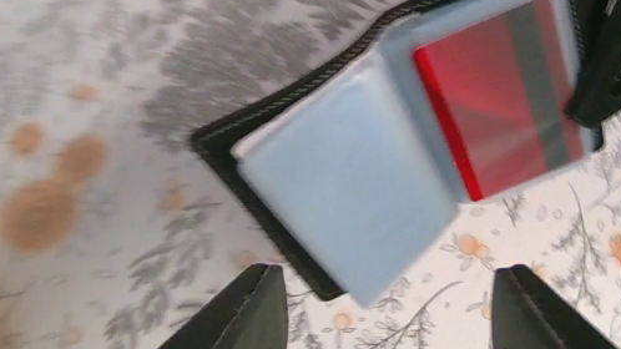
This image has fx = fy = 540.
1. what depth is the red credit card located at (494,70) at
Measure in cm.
20.3 centimetres
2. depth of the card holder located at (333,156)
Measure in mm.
189 millimetres
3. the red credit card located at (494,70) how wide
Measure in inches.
2.1 inches
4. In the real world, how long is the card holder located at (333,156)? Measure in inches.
5.4 inches
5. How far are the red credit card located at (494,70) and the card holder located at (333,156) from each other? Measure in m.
0.068 metres
